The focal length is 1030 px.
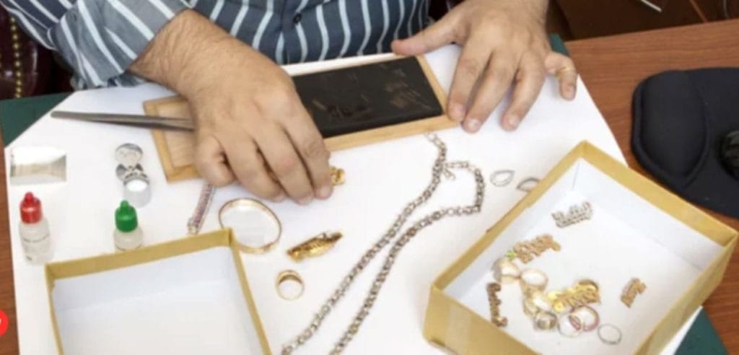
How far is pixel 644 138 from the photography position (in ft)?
3.77

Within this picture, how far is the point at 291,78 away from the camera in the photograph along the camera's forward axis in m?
1.12

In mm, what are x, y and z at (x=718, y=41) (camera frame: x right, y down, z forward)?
(437, -170, 1293)

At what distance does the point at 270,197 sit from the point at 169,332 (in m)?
0.19

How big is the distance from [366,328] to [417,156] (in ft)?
0.77

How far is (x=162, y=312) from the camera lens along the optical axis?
3.07 feet

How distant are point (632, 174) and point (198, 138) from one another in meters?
0.43

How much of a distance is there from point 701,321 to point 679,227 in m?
0.09

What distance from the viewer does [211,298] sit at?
949 mm

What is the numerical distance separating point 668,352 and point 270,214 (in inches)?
15.9

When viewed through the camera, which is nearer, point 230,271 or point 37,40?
point 230,271

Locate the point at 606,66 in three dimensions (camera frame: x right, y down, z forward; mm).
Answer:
(286, -135, 1249)

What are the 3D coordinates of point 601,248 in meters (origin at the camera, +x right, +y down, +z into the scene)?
(0.23, 0.07, 1.04)

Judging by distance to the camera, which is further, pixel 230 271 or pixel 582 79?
pixel 582 79

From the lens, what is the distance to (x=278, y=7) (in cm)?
126

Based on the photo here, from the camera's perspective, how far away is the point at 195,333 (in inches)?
36.3

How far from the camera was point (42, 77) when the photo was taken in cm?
130

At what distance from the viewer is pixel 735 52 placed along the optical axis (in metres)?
1.28

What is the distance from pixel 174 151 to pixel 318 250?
195mm

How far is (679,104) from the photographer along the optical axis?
1.19 metres
